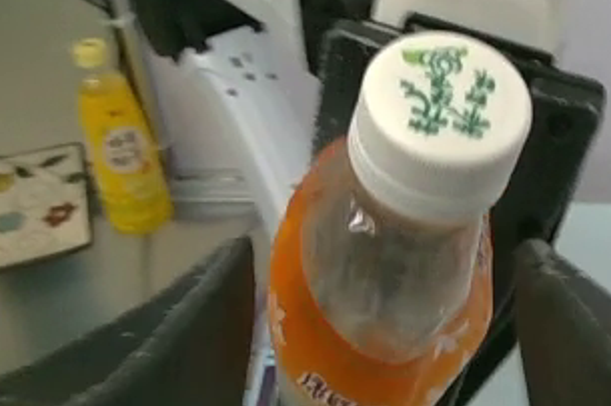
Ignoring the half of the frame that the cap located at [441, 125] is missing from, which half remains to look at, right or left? Right.
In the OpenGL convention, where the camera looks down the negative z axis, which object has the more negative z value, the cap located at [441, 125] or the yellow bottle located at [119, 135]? The yellow bottle.
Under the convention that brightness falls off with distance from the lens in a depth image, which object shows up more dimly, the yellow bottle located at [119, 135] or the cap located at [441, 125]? The yellow bottle.
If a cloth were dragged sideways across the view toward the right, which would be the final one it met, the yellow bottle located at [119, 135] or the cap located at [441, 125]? The cap.
